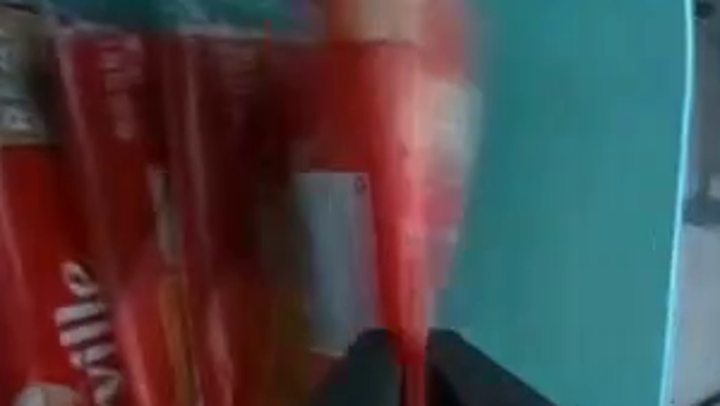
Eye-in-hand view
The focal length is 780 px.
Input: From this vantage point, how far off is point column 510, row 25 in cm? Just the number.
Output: 19.3
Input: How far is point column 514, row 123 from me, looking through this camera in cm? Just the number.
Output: 20.1
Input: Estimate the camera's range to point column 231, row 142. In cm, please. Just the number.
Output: 16.5
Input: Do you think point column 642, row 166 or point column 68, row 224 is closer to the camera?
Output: point column 68, row 224
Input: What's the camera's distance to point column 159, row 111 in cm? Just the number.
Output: 16.1
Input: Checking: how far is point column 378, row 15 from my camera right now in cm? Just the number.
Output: 11.1
